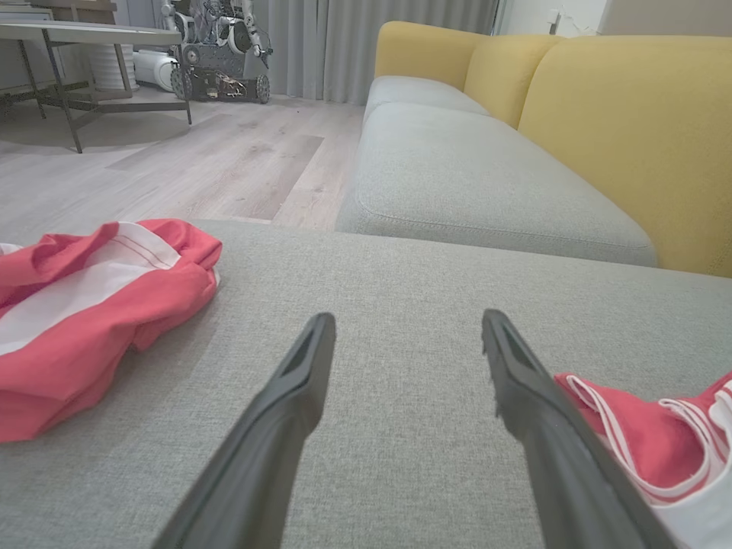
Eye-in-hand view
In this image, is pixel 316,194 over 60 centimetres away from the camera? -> yes
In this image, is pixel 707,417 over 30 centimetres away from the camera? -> no
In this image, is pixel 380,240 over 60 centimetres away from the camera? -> no
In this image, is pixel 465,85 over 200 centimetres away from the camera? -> yes
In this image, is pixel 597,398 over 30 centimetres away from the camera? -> no
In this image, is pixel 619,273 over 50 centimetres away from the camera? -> no
